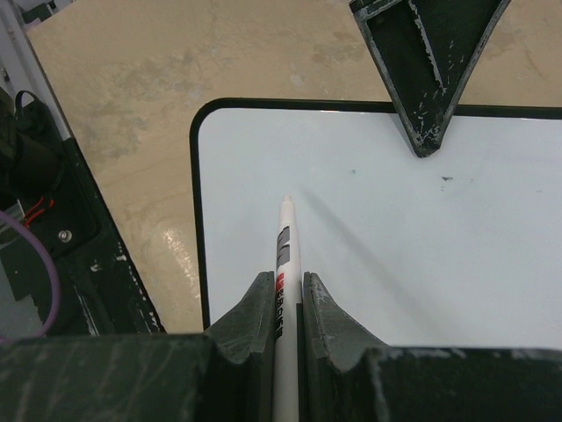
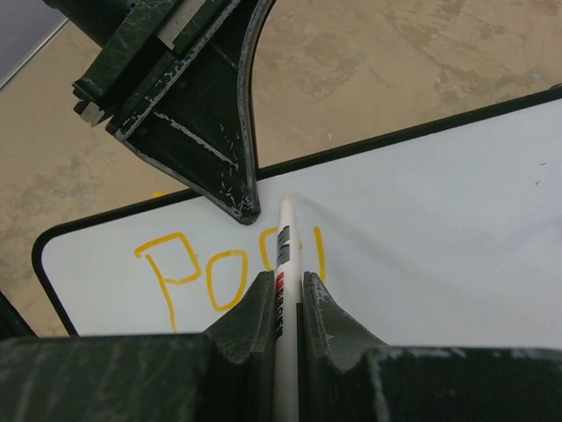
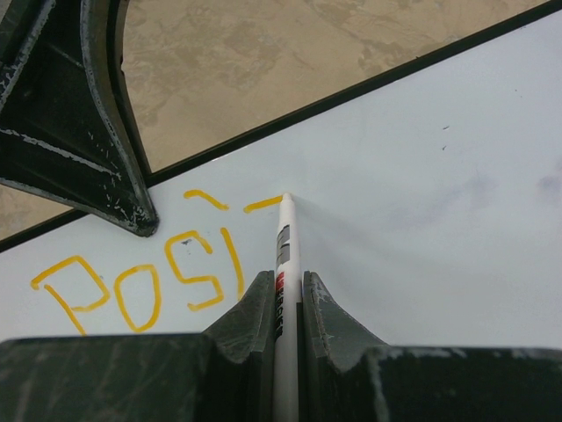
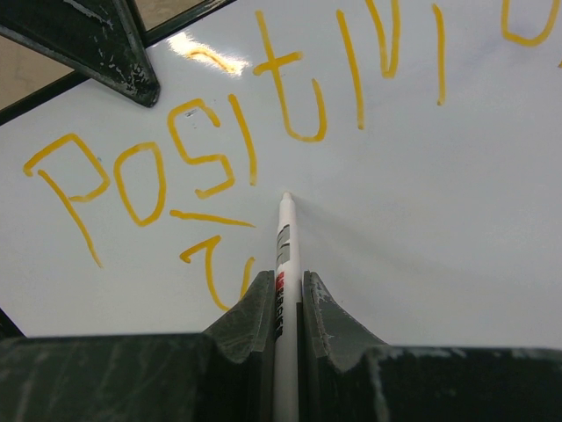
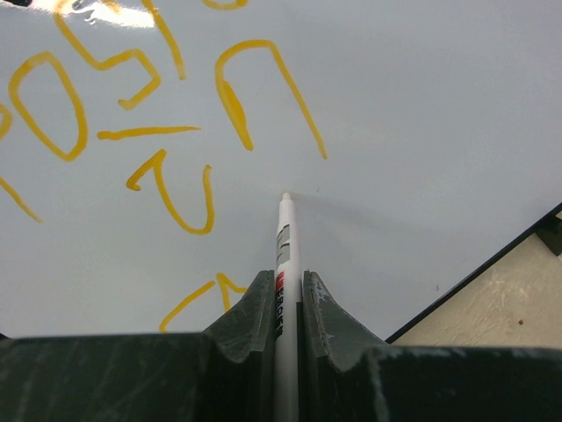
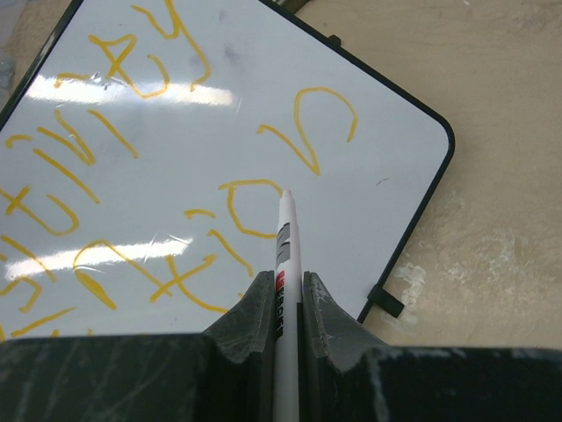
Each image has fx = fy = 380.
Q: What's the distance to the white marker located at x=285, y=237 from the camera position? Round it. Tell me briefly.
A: Approximately 6 inches.
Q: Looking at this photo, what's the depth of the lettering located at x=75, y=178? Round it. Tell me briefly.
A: Looks like 10 inches.
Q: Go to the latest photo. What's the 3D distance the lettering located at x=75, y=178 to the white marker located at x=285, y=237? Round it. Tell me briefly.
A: Straight line: 7 inches.
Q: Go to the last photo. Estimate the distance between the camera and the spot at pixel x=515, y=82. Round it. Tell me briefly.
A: That's 13 inches.
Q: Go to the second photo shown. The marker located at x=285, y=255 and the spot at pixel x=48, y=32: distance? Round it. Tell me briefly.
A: Around 25 inches, point to point.
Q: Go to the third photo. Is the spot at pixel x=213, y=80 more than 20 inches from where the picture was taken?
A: no
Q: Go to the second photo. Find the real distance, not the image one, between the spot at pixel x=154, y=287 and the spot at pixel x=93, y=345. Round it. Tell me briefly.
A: I'd say 8 inches.
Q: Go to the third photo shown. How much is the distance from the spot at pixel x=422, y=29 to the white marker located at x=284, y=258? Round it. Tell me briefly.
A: Roughly 15 inches in a straight line.
